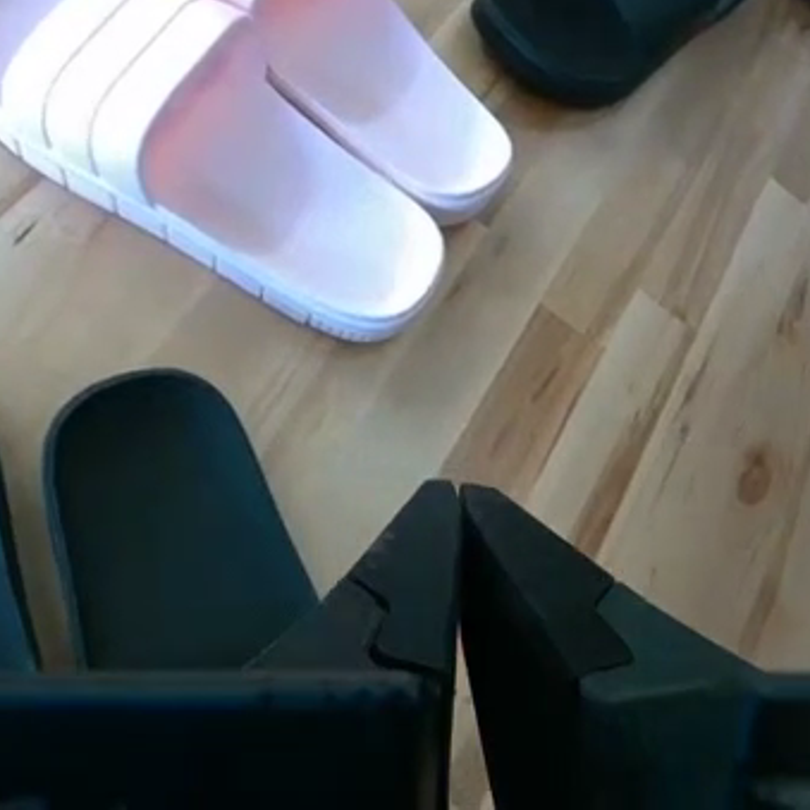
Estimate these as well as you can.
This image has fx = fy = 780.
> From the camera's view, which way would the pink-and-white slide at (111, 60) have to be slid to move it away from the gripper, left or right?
Left
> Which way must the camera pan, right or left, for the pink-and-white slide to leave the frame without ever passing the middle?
Right
